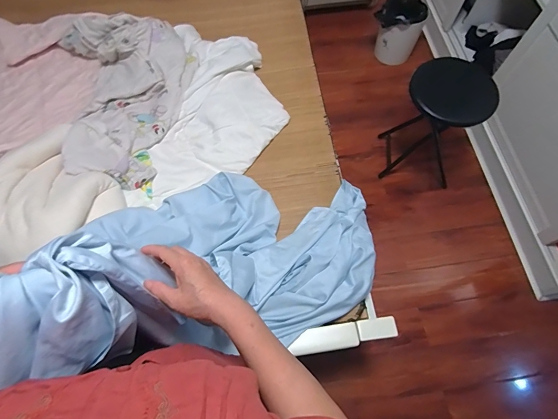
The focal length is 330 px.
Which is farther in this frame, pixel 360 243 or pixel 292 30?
pixel 292 30

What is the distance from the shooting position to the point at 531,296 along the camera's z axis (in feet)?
4.425

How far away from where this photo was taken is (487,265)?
129.5 cm

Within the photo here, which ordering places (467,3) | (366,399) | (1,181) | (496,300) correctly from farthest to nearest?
1. (467,3)
2. (496,300)
3. (366,399)
4. (1,181)

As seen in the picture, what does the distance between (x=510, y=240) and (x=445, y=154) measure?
47.2 centimetres

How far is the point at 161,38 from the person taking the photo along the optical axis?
1.160m

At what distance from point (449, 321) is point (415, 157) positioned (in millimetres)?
715

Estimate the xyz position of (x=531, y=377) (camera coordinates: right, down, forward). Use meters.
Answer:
(0.958, 0.634, 1.246)

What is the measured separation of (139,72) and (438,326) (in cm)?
143.7

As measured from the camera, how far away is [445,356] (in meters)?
1.218

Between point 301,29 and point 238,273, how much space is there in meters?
1.018

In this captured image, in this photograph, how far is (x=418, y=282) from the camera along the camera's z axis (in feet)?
4.339

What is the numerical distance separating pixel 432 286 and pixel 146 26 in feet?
4.701

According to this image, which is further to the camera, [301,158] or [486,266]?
[486,266]

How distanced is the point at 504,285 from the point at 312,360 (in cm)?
83.8

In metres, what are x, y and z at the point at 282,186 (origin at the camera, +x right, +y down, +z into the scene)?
(0.012, -0.076, 1.062)

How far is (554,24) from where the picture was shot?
1.132 metres

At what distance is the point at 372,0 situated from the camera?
1878 mm

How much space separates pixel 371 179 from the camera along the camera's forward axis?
1.524 meters

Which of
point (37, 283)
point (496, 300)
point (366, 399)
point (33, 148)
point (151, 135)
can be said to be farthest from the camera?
point (496, 300)

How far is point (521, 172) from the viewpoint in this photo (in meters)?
1.391

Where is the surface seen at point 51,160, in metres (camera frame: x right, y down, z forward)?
(-0.613, -0.132, 0.889)

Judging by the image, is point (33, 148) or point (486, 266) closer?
point (33, 148)
